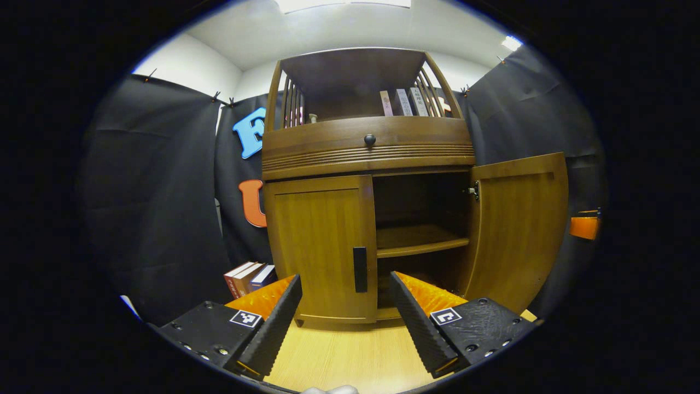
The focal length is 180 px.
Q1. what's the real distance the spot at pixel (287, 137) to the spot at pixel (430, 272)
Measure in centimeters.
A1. approximately 77.6 cm

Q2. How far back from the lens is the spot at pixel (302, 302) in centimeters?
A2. approximately 41.7 cm

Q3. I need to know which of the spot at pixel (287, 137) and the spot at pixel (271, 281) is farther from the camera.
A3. the spot at pixel (271, 281)

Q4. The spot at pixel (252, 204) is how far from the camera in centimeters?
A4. approximately 85.8 cm

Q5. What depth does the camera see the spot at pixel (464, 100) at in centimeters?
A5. approximately 85.1 cm

